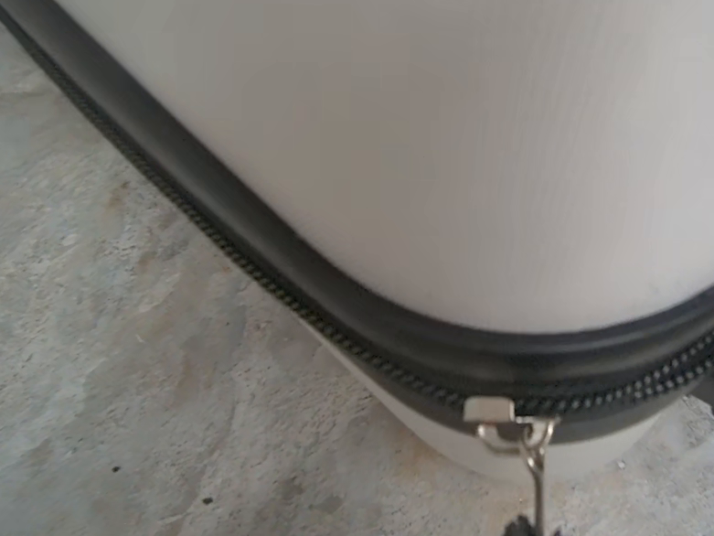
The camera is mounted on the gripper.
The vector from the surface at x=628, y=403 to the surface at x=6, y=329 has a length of 225 millimeters.
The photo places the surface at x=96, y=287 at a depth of 253 millimeters.
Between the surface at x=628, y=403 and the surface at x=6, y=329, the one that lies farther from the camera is the surface at x=6, y=329.
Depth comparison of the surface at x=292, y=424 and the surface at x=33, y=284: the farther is the surface at x=33, y=284.
